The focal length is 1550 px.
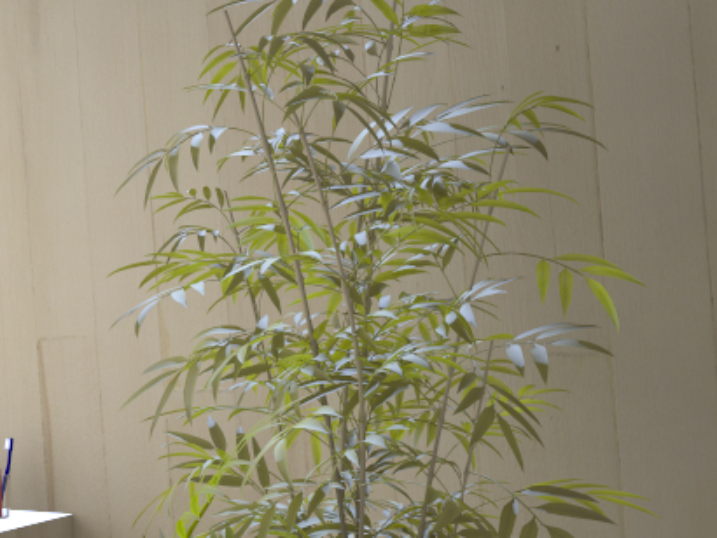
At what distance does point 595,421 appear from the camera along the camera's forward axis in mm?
2759

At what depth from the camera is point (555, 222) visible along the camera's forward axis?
278cm

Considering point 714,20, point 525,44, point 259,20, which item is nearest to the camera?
point 714,20

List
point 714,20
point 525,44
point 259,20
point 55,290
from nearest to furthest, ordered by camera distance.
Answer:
point 714,20
point 525,44
point 259,20
point 55,290

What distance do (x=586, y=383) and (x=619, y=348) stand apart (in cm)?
9

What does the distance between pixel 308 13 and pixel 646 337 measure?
2.71 ft

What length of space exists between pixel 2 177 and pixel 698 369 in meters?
1.65

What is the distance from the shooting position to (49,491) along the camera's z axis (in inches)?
136

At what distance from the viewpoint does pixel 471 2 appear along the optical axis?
2.84 metres

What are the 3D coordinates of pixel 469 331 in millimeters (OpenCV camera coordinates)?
(158, 89, 2288)

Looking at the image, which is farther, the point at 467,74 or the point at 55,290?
the point at 55,290

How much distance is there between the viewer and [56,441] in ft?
11.3

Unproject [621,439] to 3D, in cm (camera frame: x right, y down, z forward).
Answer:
(44, 29, 273)

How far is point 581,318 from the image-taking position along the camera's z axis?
276 centimetres

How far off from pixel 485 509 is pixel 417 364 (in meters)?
0.70

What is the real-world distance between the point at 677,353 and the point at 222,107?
1.04 m

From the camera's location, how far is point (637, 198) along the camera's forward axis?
2699mm

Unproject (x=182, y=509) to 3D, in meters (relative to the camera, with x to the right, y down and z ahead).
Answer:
(-0.37, 0.51, 3.25)

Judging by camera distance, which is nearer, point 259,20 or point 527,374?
point 527,374

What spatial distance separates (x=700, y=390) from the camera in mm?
2660

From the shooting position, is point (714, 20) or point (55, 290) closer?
point (714, 20)

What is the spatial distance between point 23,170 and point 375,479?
4.83ft

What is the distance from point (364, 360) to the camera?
223 centimetres
